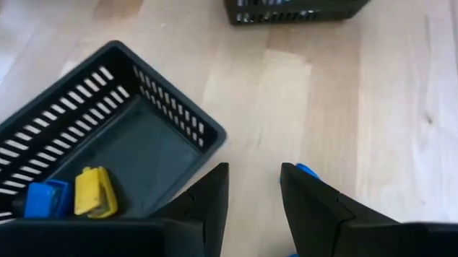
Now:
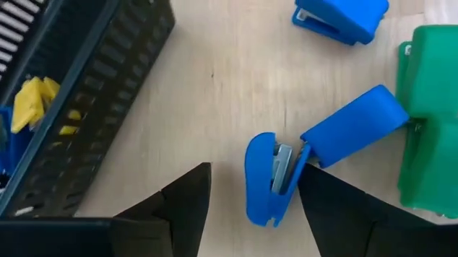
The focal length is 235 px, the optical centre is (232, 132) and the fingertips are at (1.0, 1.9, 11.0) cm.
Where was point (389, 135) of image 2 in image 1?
out of view
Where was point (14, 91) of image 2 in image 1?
[64, 171]
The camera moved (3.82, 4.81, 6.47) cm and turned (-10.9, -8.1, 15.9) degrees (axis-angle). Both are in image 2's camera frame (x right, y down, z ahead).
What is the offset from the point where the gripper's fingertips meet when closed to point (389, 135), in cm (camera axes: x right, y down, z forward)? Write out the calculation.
In image 1: out of view, so can't triangulate
Estimated depth: about 10.8 cm
Right of the camera = (x - centre x) * depth / focal length = (389 - 232) * 10.8 / 235 = 7.2 cm
Down from the camera = (y - centre y) * depth / focal length = (135 - 132) * 10.8 / 235 = 0.1 cm
From the fingertips = (right, down, depth) - fingertips = (7.2, 0.1, 10.8) - (1.0, 1.9, 11.0) = (6.2, -1.8, -0.2) cm
Is that point where the fingertips would close? no
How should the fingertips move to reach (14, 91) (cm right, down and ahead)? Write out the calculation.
In image 1: (64, 171)
Lens distortion: small
Corrected for the turn = (64, 171) rotated by (10.9, 8.1, -15.9) degrees = (122, 161)
Parallax in x = 122 - 14 = 108 px
Pixels from centre = 122 - 232 = -110 px
Depth = (focal length * move right - pixels from centre * move ahead) / parallax = (235 * 3.82 - (-110) * 6.47) / 108 = (897.7 - (-711.7)) / 108 = 1609.4 / 108 = 14.9 cm
Right of the camera: about -14.0 cm
Down from the camera: about -2.7 cm
From the fingertips = (right, down, depth) - fingertips = (-14.0, -2.7, 14.9) - (1.0, 1.9, 11.0) = (-15.0, -4.6, 3.9) cm
Is that point where the fingertips would close? no
